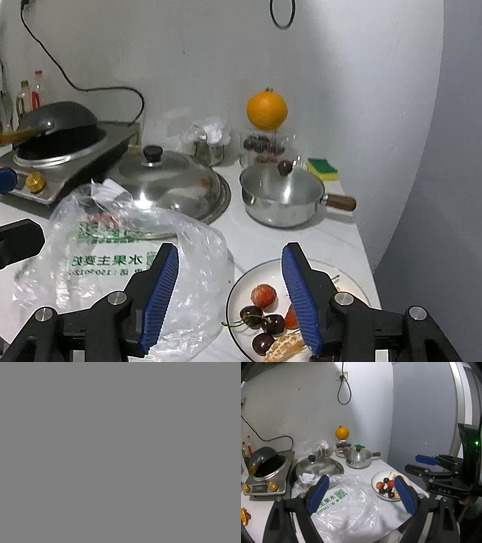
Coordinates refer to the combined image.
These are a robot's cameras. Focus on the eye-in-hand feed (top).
Would the whole orange near 267,110 go between two walls 0.15 m apart?
=> yes
Roughly how far is the wok near 59,115 from the whole orange near 267,110 in the actual scene (metres)?
=> approx 0.551 m
